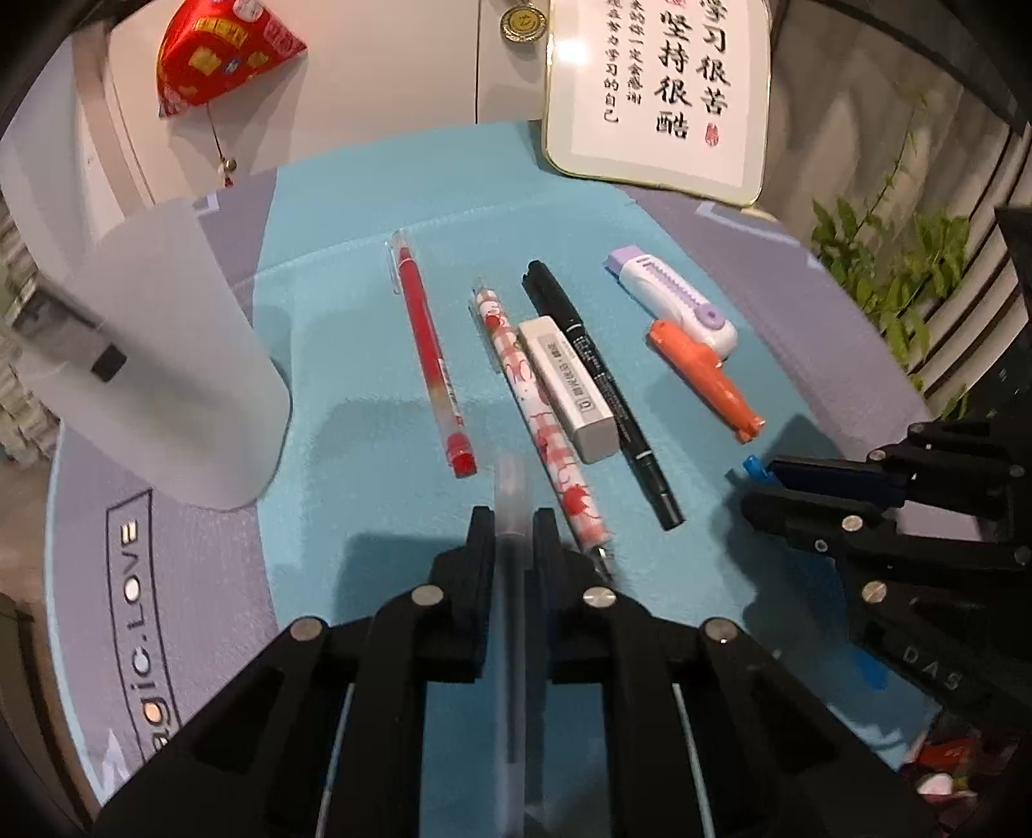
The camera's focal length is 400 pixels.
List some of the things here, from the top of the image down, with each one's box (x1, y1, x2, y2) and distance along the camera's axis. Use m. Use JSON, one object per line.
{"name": "red pen", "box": [390, 231, 477, 478], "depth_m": 0.137}
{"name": "black marker", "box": [522, 260, 684, 531], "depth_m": 0.174}
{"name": "red and white pen", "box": [473, 287, 615, 580], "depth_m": 0.126}
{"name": "white eraser", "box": [519, 317, 619, 463], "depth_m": 0.139}
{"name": "orange marker", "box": [649, 320, 765, 443], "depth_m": 0.157}

